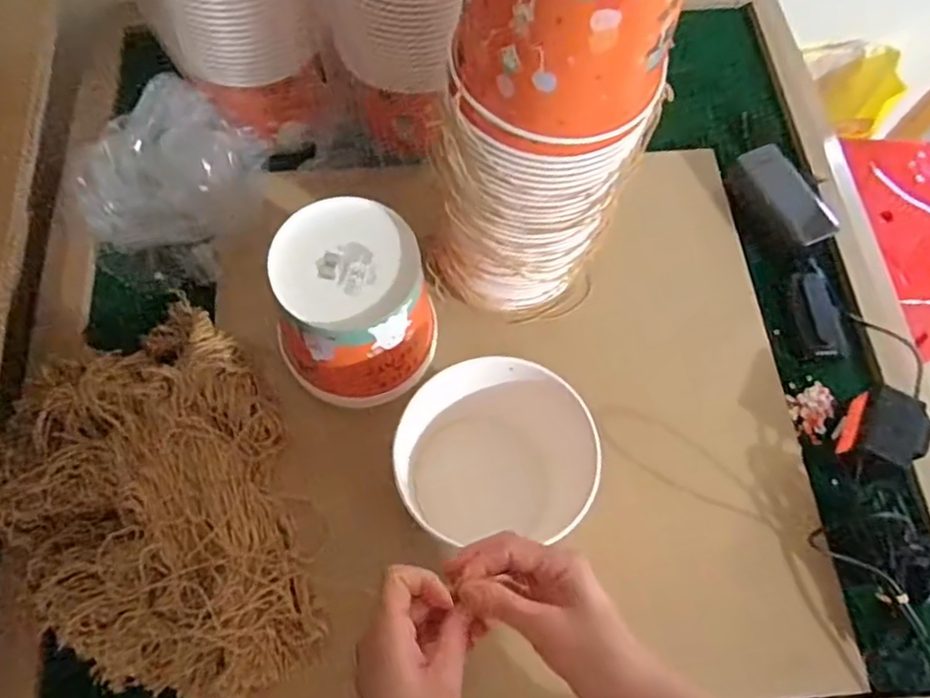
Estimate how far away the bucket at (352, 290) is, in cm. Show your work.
Edges: (352, 196), (352, 408)
Physical span ≈ 20.0 cm
Apparent span = 408 - 196 = 212 px
Focal length ≈ 670 px
Depth = focal length · physical span / apparent span = 670 · 20.0 / 212 = 63.2 cm
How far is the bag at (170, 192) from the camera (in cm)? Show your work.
Edges: (207, 97), (106, 250)
Physical span ≈ 20.0 cm
Apparent span = √((207 - 106)² + (250 - 97)²) = 183 px
Depth = focal length · physical span / apparent span = 670 · 20.0 / 183 = 73.2 cm
